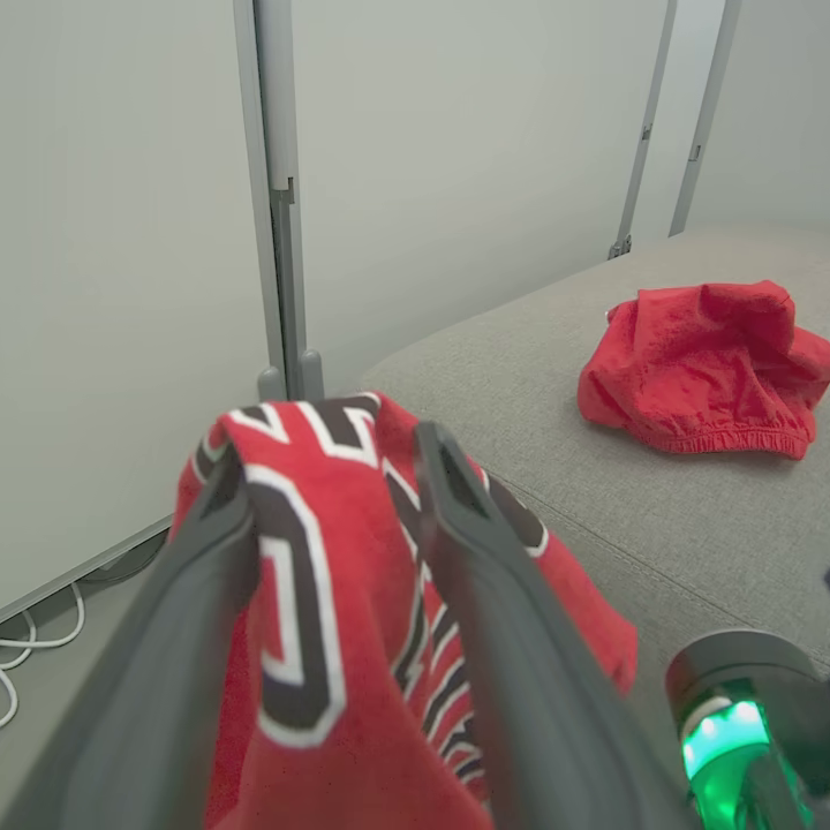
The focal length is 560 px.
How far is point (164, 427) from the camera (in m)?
0.74
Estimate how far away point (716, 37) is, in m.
1.19
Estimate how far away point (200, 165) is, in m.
0.64
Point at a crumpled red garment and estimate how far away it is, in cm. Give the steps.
Position in the image: (704, 364)
Endpoints: (705, 452), (715, 283)
Span in pixels = sqrt((715 - 705)^2 + (452 - 283)^2) = 169 px
Real span ≈ 12.5 cm
Depth = focal length * real span / span in pixels = 560 * 12.5 / 169 = 41.4 cm
